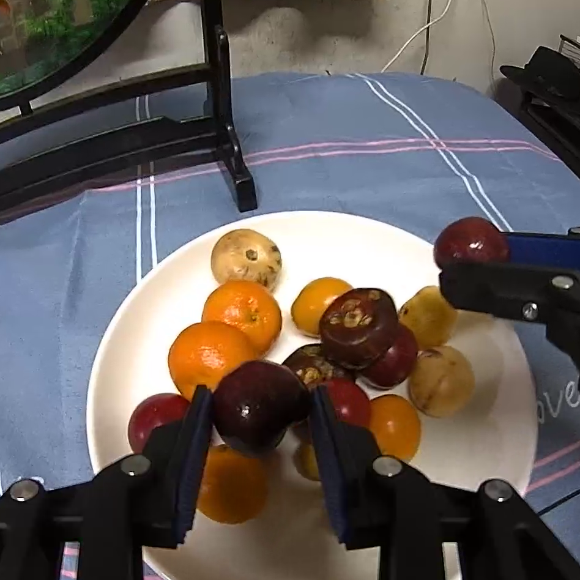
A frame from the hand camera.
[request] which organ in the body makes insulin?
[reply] the pancreas
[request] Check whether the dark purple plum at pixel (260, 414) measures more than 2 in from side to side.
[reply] Nope
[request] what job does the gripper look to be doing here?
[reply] picking up fruit
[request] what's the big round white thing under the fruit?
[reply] a plate
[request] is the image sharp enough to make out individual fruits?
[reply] Yes, it's clear enough to tell the separate fruits apart.
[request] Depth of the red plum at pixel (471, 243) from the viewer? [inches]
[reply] 4.7
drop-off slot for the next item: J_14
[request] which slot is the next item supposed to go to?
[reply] J_14
